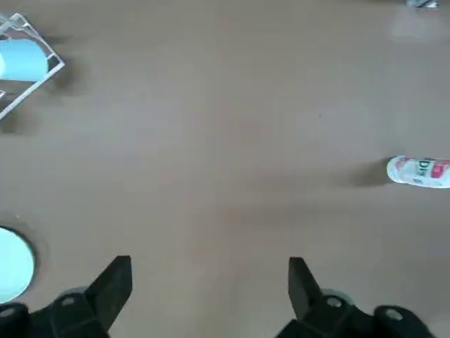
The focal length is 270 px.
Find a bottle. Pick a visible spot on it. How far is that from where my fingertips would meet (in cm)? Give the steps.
Where the fingertips would meet: at (211, 261), depth ≈ 15.6 cm
Bottle: at (421, 171), depth ≈ 57.0 cm
Forward = object depth - fingertip depth = 57.0 - 15.6 = 41.4 cm
Right of the fingertips ≈ 42.0 cm
Down from the fingertips ≈ -5.4 cm
Distance = √(forward² + right² + down²) = √(41.4² + 42.0² + (-5.4)²) = 59.2 cm
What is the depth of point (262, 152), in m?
0.656
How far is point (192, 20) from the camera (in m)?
0.617
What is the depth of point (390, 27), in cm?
64.5
